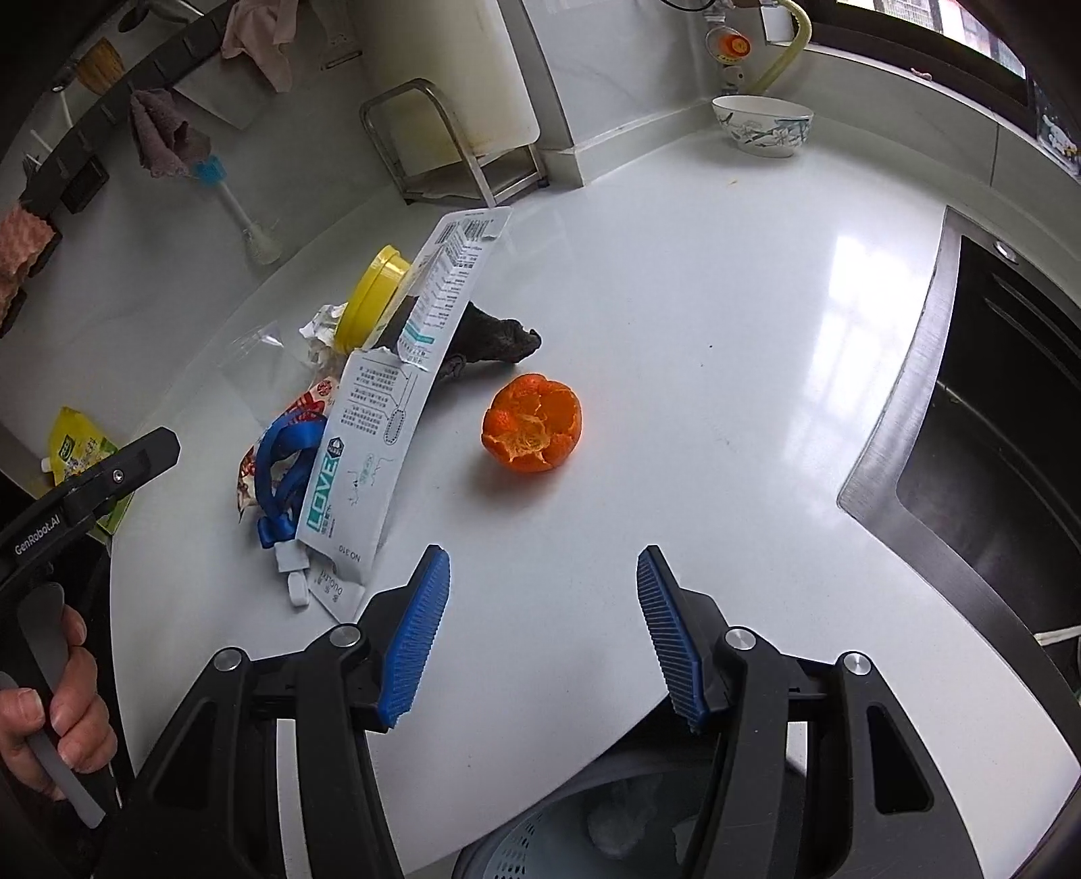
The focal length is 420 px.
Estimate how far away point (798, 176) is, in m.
0.280
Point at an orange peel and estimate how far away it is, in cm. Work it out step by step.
Position in the image: (534, 423)
Edge pixels: (508, 469), (558, 381)
Span in the image = √((558 − 508)² + (469 − 381)²) = 101 px
Physical span ≈ 4.5 cm
Distance from the camera = focal length × physical span ÷ span in the image = 420 × 4.5 ÷ 101 = 18.7 cm
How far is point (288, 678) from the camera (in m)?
0.065
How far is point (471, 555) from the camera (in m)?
0.185
